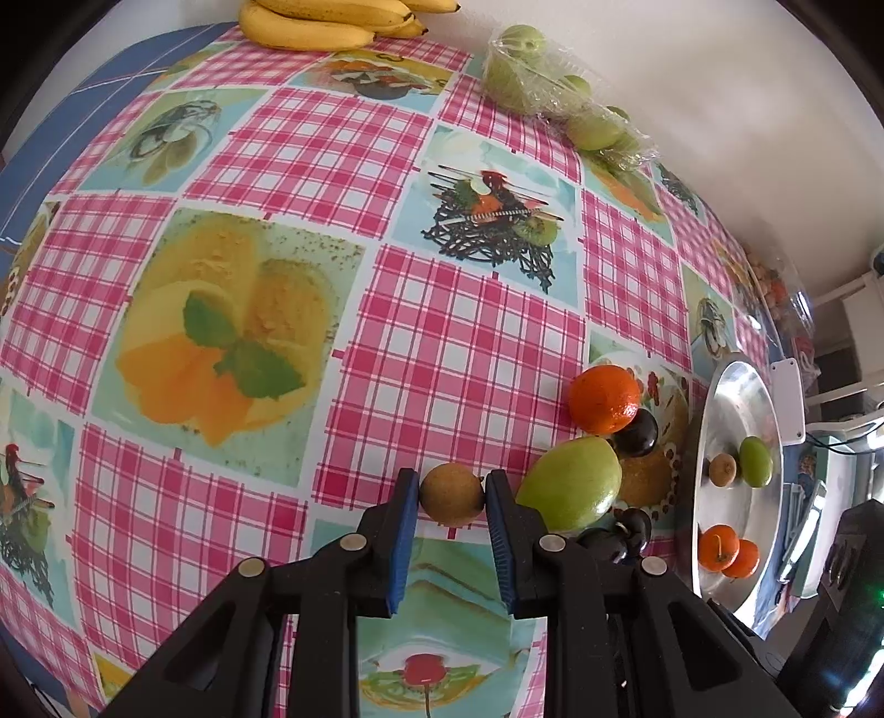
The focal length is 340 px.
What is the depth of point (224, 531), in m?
0.107
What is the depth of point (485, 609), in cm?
13.6
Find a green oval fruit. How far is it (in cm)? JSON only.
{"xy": [572, 484], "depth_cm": 12.7}
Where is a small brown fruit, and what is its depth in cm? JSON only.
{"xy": [452, 497], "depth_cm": 11.7}
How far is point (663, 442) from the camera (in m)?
0.198
